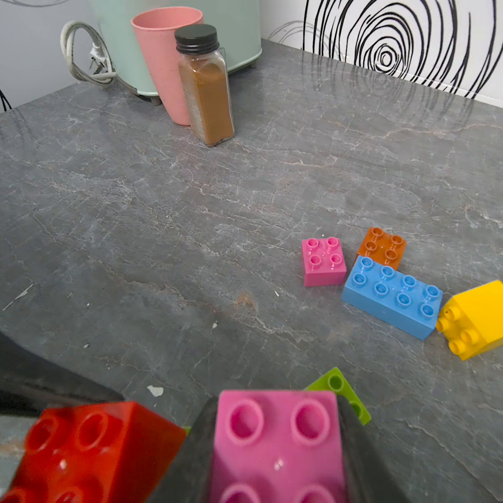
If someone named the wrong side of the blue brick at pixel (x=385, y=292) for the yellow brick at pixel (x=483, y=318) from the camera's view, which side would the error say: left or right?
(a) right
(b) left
b
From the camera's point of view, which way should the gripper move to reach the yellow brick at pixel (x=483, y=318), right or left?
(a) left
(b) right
b
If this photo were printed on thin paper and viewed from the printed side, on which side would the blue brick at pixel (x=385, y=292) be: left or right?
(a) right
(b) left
a
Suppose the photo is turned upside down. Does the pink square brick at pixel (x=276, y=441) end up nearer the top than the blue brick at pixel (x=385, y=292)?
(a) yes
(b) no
a
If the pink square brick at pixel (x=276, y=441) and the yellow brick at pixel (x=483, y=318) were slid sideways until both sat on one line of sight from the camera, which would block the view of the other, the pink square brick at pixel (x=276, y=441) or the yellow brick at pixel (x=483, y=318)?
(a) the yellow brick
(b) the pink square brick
b
